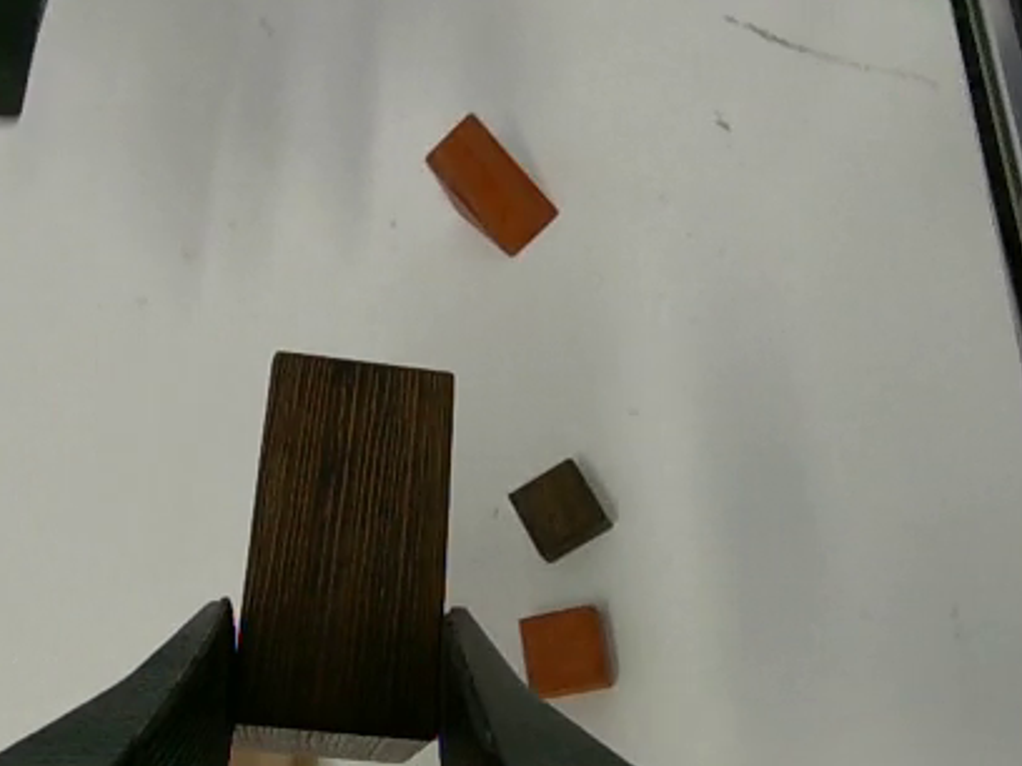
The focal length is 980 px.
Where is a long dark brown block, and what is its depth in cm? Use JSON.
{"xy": [341, 614], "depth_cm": 14.4}
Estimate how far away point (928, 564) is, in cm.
33.6
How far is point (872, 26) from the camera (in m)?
0.41
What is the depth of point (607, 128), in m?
0.45
